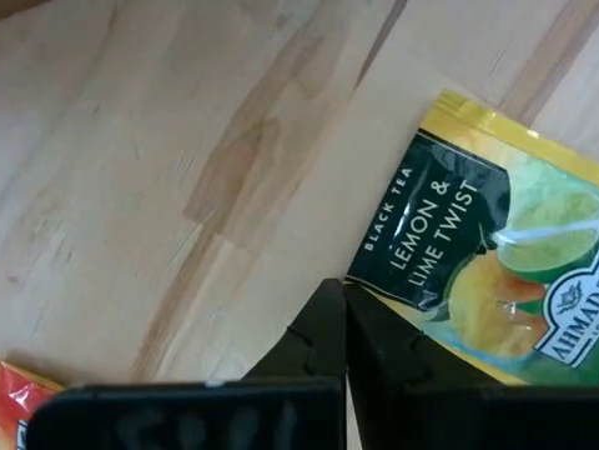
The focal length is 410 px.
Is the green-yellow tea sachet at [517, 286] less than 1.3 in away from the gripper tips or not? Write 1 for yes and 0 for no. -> 0
